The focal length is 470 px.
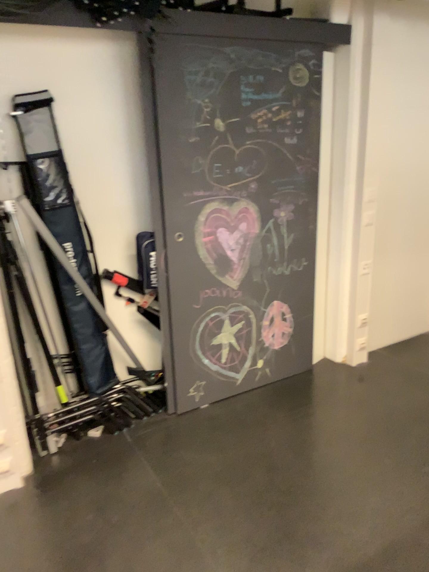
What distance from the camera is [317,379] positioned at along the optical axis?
3.08 meters

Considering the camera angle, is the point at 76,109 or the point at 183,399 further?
the point at 183,399

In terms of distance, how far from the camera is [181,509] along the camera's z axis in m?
2.06

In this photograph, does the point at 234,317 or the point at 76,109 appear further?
the point at 234,317

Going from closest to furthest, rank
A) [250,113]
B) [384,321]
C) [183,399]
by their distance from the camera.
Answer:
[250,113] → [183,399] → [384,321]

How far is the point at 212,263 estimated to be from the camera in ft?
8.62

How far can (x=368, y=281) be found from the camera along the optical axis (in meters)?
3.23

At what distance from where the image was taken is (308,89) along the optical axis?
2.71 m

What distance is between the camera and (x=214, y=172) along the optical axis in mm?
2498

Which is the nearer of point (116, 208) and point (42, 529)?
point (42, 529)

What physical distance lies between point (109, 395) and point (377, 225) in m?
2.05

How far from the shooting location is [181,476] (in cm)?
226

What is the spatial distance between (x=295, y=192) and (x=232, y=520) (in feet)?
5.88

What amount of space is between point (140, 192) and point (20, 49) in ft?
2.83

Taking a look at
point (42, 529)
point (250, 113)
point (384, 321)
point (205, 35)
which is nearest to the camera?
point (42, 529)

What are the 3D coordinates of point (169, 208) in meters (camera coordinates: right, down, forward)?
(-0.23, -0.37, 2.43)

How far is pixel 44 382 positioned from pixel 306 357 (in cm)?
168

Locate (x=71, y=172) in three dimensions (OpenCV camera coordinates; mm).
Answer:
(-728, -551, 2414)

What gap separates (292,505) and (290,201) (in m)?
1.64

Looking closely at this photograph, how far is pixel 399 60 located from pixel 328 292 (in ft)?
4.97

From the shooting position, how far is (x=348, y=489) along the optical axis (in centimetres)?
213

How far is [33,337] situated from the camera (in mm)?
2523

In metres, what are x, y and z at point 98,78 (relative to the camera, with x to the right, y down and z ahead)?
(-0.58, -1.01, 2.37)
